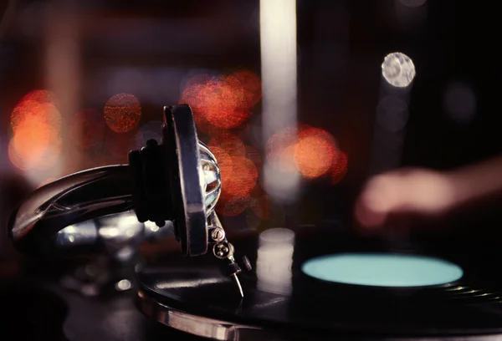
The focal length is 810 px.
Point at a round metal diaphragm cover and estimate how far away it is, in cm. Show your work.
Pixel: (186, 178)
Edge pixels: (176, 106), (194, 255)
Size in the image = sqrt((194 - 176)**2 + (255 - 106)**2) = 150 px
Actual size ~ 5.9 cm
Distance = focal length * actual size / size in the image = 810 * 5.9 / 150 = 31.9 cm
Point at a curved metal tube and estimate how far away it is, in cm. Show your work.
Pixel: (69, 205)
Edge pixels: (10, 235), (130, 175)
Size in the image = sqrt((130 - 10)**2 + (235 - 175)**2) = 134 px
Actual size ~ 5.5 cm
Distance = focal length * actual size / size in the image = 810 * 5.5 / 134 = 33.2 cm
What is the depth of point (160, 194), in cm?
32.5
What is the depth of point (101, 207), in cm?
33.3
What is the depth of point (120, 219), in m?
0.379
